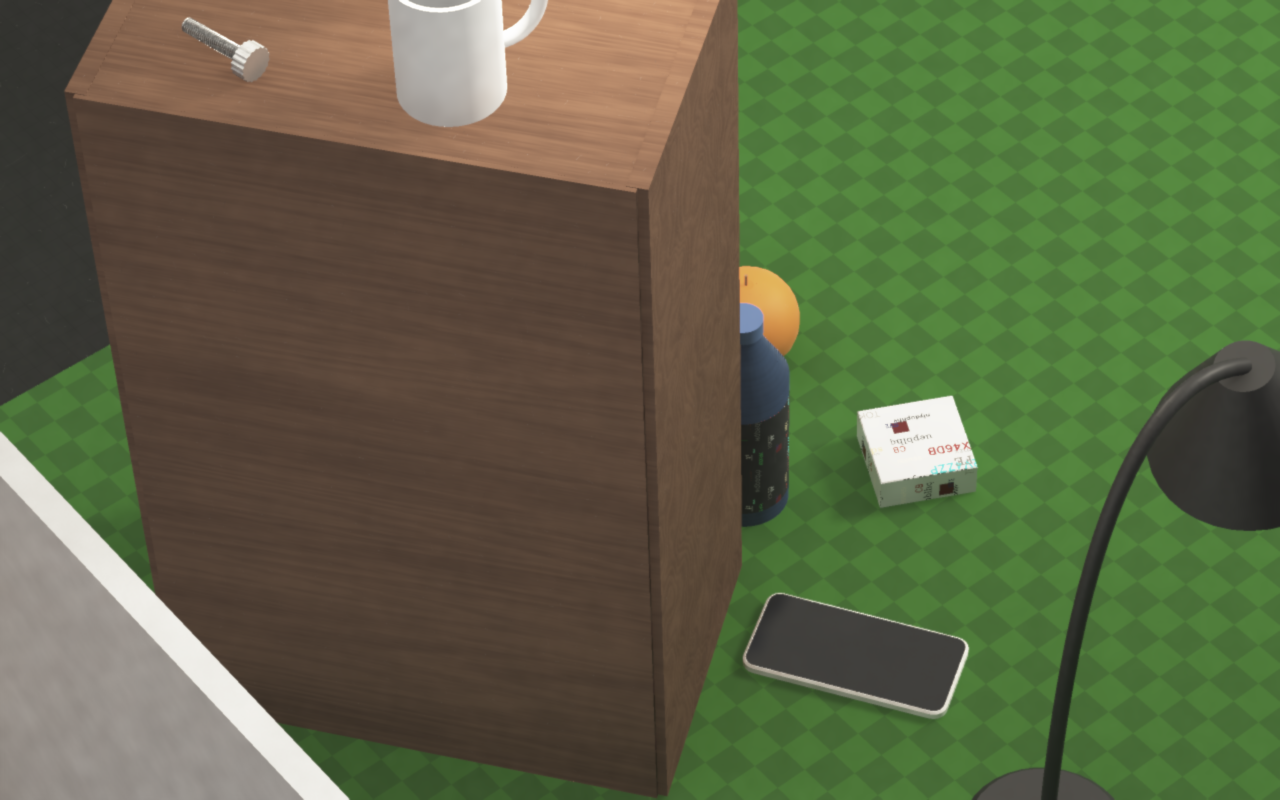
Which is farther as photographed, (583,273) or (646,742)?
(646,742)

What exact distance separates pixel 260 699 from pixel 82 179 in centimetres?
50.6

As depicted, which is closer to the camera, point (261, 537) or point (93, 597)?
point (93, 597)

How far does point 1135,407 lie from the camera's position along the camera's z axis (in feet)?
9.87

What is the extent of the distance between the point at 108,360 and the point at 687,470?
2.106ft

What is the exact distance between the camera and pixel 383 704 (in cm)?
276.8

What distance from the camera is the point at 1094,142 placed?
3207 millimetres

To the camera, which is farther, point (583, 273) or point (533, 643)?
point (533, 643)

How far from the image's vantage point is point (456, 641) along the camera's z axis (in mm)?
2692

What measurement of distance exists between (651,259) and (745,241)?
2.542ft

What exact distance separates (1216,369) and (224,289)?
2.086 feet

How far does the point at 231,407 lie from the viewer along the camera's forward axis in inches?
101.18

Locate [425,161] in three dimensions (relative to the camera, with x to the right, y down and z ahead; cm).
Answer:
(-12.9, -14.4, 235.1)

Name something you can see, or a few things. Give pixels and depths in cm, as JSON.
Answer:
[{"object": "bolt", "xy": [241, 56], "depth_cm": 238.1}, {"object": "box", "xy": [916, 451], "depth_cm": 294.3}]

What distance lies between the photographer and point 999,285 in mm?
3099

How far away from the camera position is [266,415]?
2.57 meters

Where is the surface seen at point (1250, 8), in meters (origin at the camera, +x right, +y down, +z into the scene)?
(0.519, -0.333, 3.313)

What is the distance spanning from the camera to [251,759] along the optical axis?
89.81 inches
